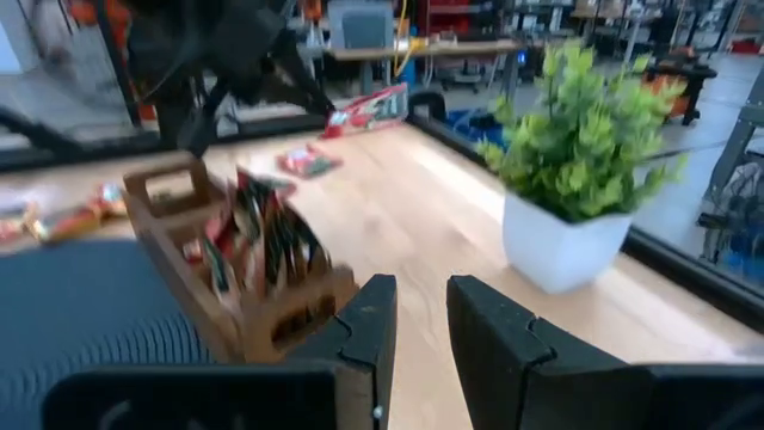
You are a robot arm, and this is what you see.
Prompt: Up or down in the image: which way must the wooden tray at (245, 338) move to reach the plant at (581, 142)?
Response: up

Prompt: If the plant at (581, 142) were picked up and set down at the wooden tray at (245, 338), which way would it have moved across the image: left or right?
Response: left

